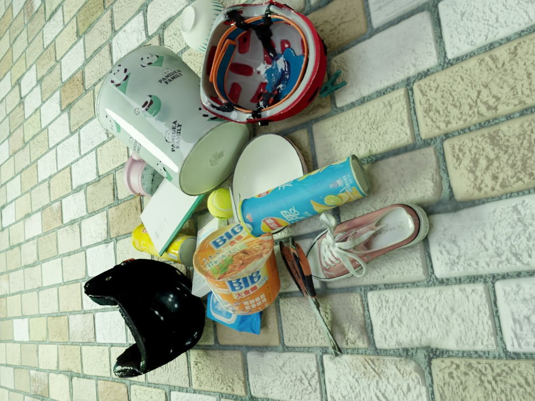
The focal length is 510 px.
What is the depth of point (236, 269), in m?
0.879
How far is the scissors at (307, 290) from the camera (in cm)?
87.2
